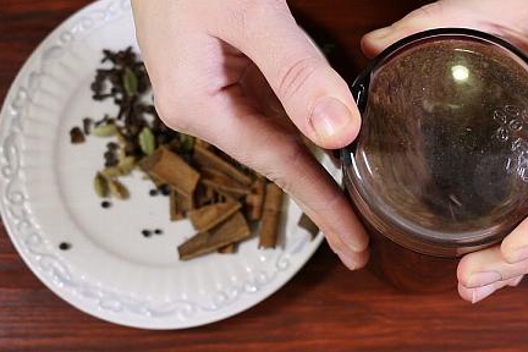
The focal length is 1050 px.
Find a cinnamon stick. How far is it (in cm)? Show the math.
Pixel: (215, 237)
Endpoints: (179, 254), (246, 223)
Size in the image = √((246 - 179)² + (254 - 223)²) = 74 px
Physical size ≈ 4.3 cm
Depth = focal length · physical size / size in the image = 1050 · 4.3 / 74 = 61.0 cm
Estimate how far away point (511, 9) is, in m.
0.53
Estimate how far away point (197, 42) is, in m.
0.48
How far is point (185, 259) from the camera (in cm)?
60.8
